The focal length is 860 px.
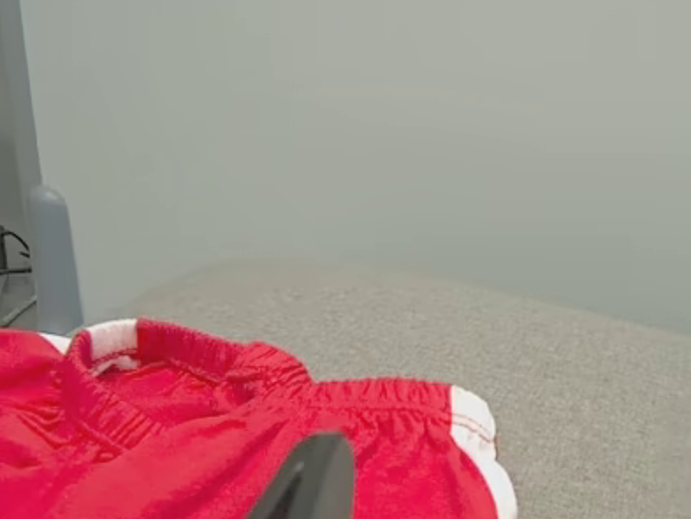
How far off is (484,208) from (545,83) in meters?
0.118

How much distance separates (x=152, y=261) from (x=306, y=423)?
26.80 inches

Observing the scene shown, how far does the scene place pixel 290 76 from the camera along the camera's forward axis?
2.581 feet

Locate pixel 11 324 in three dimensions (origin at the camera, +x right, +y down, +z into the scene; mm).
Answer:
(-410, 87, 1201)

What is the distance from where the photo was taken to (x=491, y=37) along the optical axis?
0.702 meters

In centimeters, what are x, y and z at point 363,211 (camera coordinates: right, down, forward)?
(1.9, -4.2, 80.3)

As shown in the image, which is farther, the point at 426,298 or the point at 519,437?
the point at 426,298

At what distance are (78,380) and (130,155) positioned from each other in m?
0.567

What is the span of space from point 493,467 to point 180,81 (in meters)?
0.644

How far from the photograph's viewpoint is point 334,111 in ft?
2.559

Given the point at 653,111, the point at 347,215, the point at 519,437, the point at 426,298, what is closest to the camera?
the point at 519,437

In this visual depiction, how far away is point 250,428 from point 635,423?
168 mm

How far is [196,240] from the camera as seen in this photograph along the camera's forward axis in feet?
2.914

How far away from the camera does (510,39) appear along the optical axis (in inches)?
27.45

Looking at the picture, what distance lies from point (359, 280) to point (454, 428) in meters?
0.236

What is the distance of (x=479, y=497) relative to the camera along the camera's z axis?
241 millimetres

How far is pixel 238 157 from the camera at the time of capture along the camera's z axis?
836 millimetres

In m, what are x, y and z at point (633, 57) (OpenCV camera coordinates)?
(0.221, -0.157, 0.662)

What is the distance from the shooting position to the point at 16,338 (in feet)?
1.228

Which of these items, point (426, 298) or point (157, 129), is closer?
point (426, 298)

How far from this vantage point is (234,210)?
85.7 cm

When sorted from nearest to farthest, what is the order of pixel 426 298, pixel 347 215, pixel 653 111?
1. pixel 426 298
2. pixel 653 111
3. pixel 347 215
